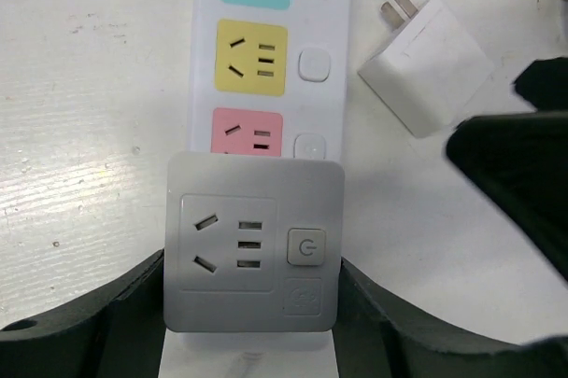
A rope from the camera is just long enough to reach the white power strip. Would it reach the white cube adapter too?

yes

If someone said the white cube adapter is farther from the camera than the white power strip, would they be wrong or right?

wrong

